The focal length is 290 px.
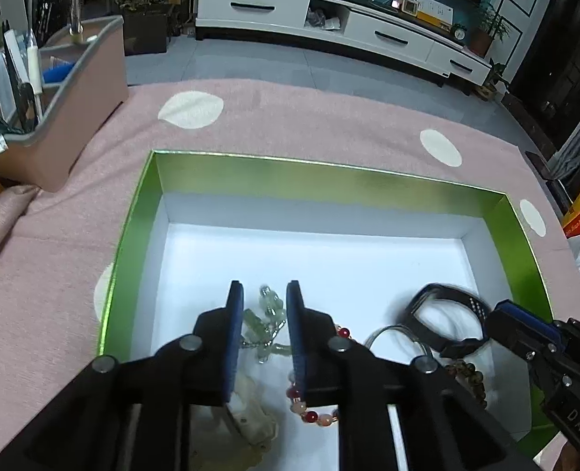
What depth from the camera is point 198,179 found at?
161 mm

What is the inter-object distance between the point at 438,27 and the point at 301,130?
2.030 meters

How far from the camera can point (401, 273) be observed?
22.0 centimetres

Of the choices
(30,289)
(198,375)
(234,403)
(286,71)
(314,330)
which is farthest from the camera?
(286,71)

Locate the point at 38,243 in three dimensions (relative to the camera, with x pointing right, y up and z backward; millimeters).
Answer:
(-196, -11, -161)

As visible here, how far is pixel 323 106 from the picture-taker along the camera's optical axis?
32.1cm

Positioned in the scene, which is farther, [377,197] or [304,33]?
[304,33]

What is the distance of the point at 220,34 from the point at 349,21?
74.5 centimetres

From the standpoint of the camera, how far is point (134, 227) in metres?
0.123

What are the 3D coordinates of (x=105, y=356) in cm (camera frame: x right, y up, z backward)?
(-5.1, -3.6, -6.4)

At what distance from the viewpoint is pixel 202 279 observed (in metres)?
0.183

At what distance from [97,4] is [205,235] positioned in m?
3.365

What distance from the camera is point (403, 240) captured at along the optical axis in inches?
9.32

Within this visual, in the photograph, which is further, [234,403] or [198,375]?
[234,403]

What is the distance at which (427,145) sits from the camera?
337 millimetres

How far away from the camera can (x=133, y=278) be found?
0.124m

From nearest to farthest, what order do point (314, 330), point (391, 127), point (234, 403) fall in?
point (314, 330)
point (234, 403)
point (391, 127)

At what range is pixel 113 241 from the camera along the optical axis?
0.596ft

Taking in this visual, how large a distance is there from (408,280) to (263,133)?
19.5 cm

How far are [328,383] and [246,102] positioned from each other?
0.979 ft

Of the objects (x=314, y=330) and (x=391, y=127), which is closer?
(x=314, y=330)

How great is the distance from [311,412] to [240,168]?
151 mm

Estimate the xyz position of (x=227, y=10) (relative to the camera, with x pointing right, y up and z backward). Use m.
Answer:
(-0.304, 1.198, -1.155)
